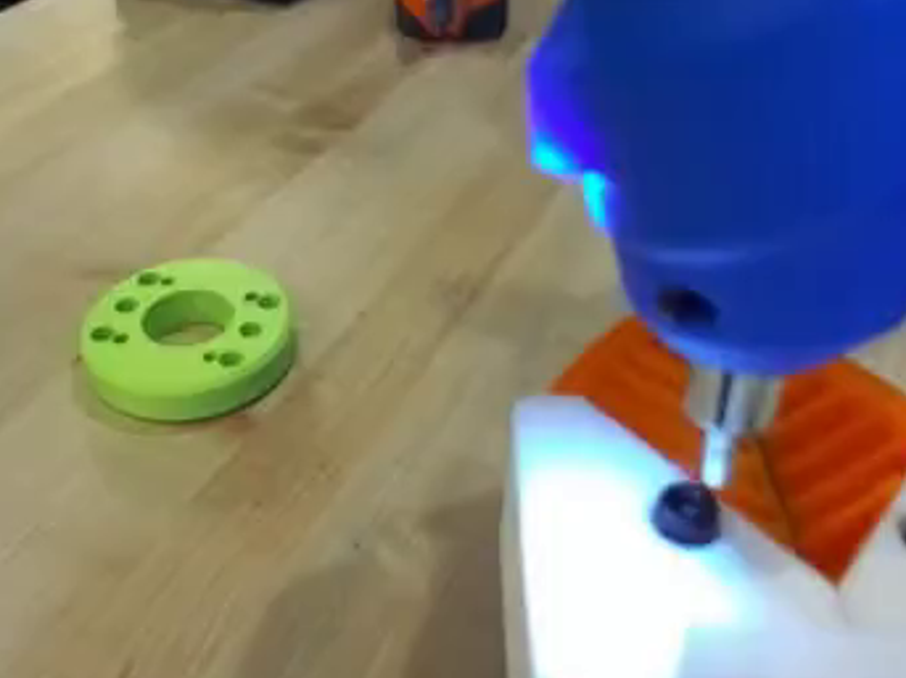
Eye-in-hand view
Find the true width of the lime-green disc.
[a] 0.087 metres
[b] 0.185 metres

a

